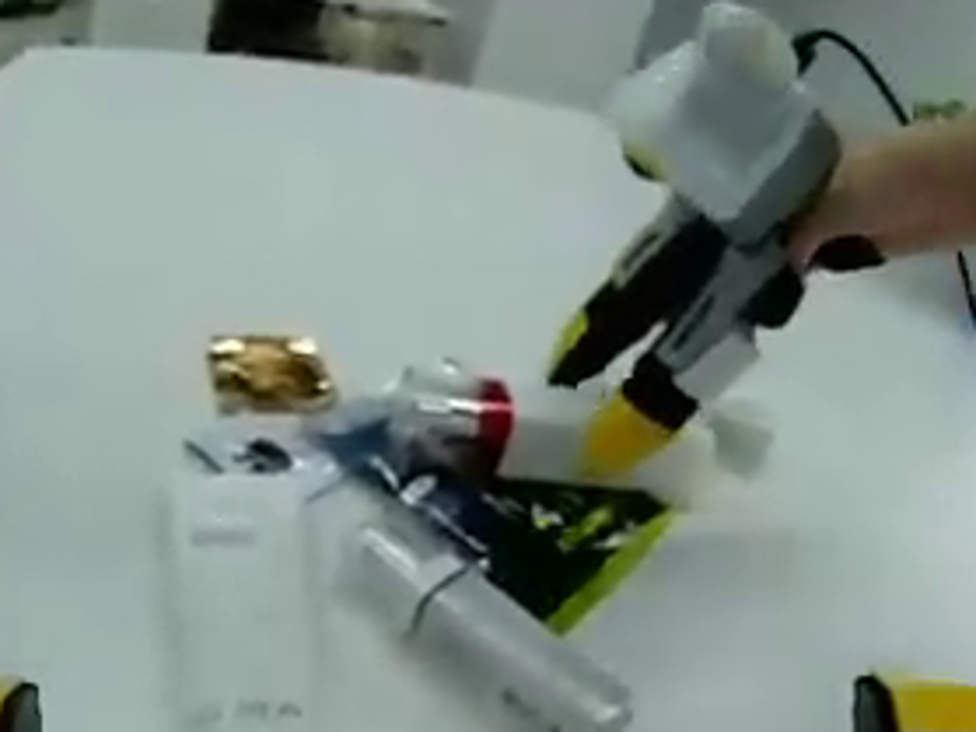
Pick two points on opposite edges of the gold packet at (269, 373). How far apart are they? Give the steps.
Physical span ~ 6.2 cm
Edge pixels: (211, 373), (327, 373)
Span in the image = 327 - 211 = 116 px
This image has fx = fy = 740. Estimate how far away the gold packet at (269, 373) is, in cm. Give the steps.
Distance = focal length * physical span / span in the image = 740 * 6.2 / 116 = 39.6 cm
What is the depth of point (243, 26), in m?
2.894
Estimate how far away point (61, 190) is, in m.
0.518
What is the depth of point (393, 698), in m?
0.243
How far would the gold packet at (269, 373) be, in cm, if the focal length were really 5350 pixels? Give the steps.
Distance = focal length * physical span / span in the image = 5350 * 6.2 / 116 = 285.9 cm
